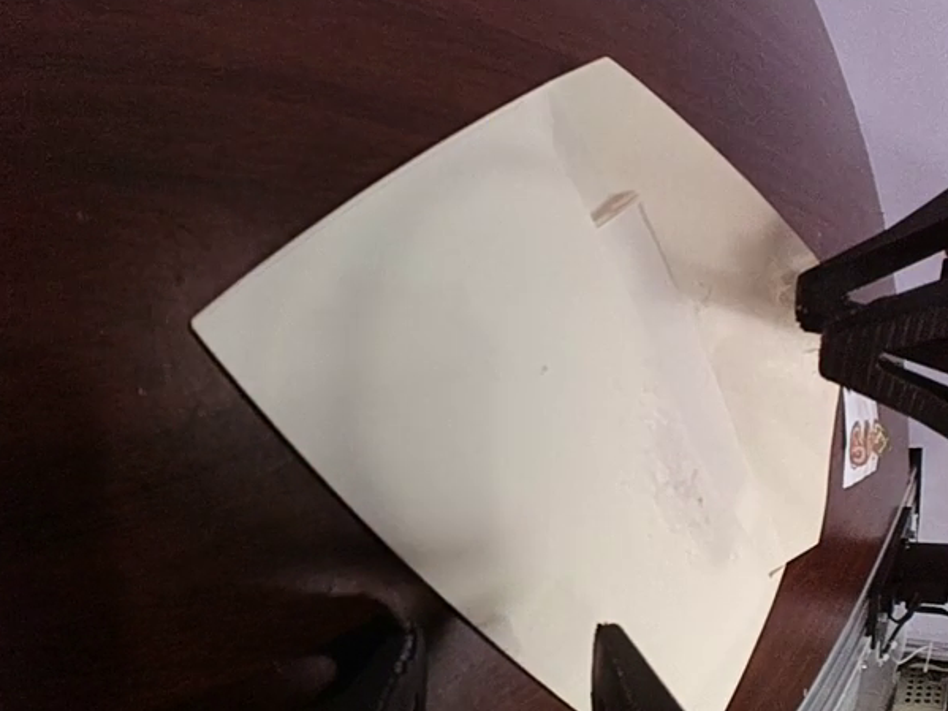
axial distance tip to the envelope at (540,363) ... 1.9 inches.
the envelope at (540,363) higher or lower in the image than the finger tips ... Higher.
